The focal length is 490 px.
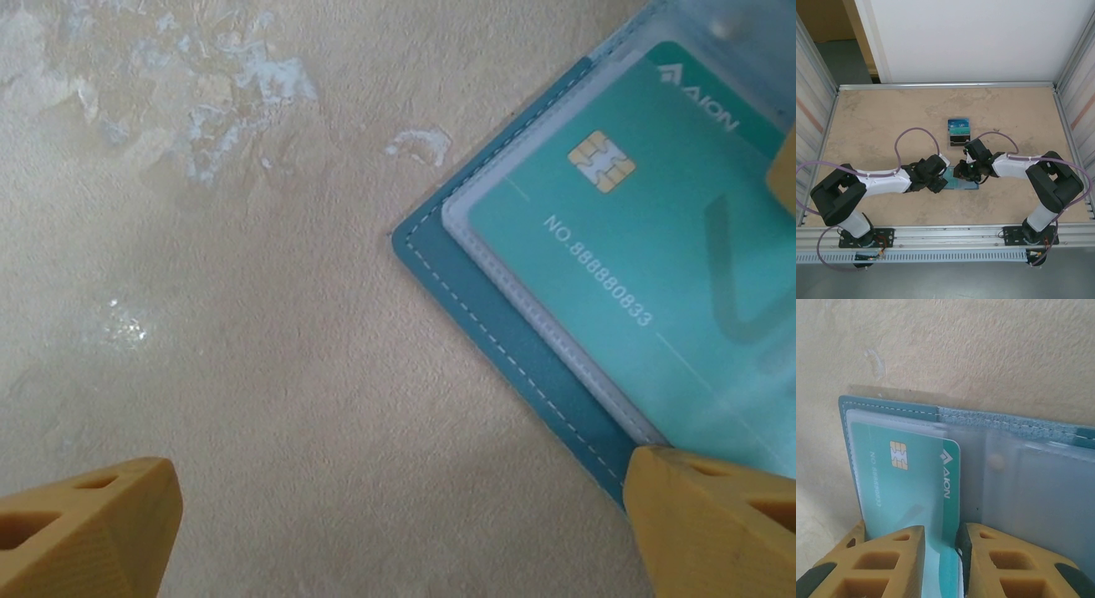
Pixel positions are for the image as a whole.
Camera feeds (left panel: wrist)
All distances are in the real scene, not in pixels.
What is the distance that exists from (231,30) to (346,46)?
35 millimetres

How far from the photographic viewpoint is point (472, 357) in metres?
0.108

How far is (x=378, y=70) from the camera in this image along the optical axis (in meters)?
0.119

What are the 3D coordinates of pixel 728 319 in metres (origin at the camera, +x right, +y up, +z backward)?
(0.062, -0.004, -0.088)

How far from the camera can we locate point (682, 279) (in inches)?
3.56

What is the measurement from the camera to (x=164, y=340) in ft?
0.421

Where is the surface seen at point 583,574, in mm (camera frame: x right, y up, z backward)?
(39, -57, -99)

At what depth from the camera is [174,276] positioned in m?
0.129

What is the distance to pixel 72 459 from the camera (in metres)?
0.132

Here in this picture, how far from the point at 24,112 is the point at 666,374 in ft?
0.620

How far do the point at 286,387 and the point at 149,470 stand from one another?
3.9 centimetres

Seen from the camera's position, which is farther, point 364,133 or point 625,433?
point 364,133

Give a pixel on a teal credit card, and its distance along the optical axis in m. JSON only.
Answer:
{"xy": [623, 237], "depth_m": 0.094}

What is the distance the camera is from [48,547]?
0.062 metres

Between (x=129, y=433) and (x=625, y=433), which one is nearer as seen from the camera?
(x=625, y=433)

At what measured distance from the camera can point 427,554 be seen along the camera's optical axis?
107 mm

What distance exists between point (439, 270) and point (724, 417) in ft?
0.202

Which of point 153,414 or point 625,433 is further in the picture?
point 153,414
